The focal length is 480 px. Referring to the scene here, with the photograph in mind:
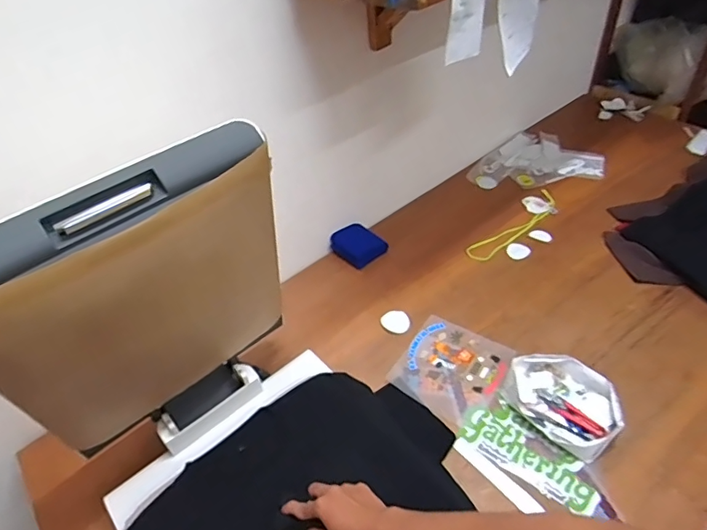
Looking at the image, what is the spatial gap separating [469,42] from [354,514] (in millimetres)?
682

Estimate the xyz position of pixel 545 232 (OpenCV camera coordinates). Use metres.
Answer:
(0.483, -0.082, 1.229)

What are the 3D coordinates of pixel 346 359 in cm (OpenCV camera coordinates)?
(-1.5, 20.0, 101.5)

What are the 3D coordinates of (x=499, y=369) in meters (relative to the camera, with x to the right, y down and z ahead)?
(0.289, 0.206, 0.963)

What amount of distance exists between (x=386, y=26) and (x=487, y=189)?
1.912ft

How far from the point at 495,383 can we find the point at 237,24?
84.7cm

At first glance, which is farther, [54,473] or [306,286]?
[306,286]

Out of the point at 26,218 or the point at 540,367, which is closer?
the point at 26,218

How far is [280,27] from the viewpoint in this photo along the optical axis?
922mm

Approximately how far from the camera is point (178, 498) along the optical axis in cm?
71.3

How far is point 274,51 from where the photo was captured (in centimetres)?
94.8

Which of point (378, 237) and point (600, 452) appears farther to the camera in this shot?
point (378, 237)

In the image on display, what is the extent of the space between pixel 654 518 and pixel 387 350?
0.518 metres

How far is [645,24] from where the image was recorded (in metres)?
1.543

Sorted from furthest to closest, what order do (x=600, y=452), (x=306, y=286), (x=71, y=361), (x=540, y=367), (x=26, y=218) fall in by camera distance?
1. (x=306, y=286)
2. (x=540, y=367)
3. (x=600, y=452)
4. (x=71, y=361)
5. (x=26, y=218)

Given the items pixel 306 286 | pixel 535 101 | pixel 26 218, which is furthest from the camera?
pixel 535 101

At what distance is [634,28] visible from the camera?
1.568 m

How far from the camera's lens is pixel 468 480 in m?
0.830

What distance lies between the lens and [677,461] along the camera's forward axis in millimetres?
832

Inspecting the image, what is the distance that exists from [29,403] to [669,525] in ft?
3.117

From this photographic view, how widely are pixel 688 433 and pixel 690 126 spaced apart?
3.763 feet

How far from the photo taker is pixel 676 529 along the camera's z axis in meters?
0.759

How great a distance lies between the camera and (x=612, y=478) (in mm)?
813
